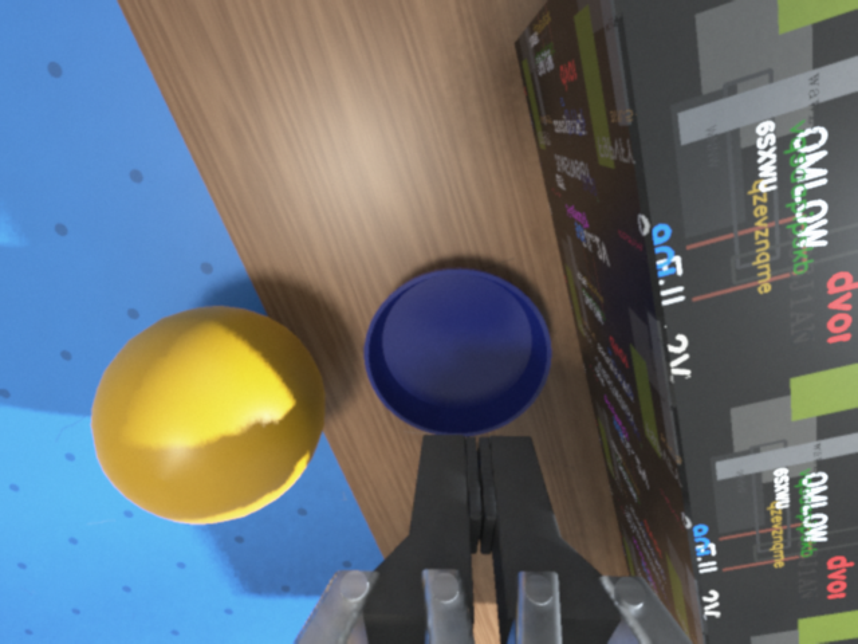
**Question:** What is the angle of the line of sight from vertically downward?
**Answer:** around 23 deg

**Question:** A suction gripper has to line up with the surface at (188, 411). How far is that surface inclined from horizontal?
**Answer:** around 36 deg

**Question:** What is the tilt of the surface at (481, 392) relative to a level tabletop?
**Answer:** around 0 deg

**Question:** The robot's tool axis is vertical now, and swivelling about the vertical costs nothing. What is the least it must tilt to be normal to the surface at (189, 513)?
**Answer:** around 25 deg

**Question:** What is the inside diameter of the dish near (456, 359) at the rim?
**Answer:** around 2 inches

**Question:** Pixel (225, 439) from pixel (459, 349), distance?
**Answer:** around 3 inches

